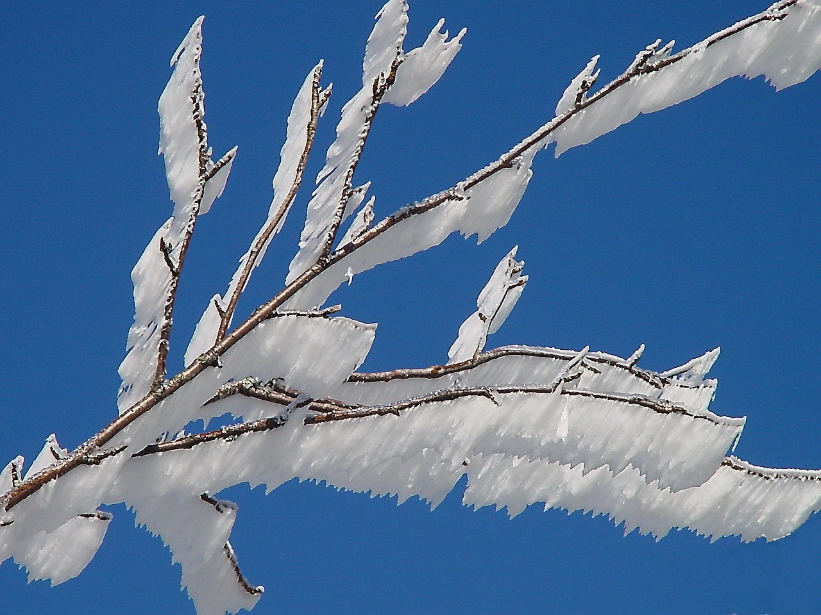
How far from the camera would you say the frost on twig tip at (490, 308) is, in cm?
about 87.9 centimetres
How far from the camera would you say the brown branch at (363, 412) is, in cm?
about 70.3 centimetres
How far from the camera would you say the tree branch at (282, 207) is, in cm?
about 74.4 centimetres
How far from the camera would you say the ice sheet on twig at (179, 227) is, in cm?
about 72.2 centimetres
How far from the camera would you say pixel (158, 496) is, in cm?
about 69.6 centimetres
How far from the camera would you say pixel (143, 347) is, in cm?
about 70.7 centimetres
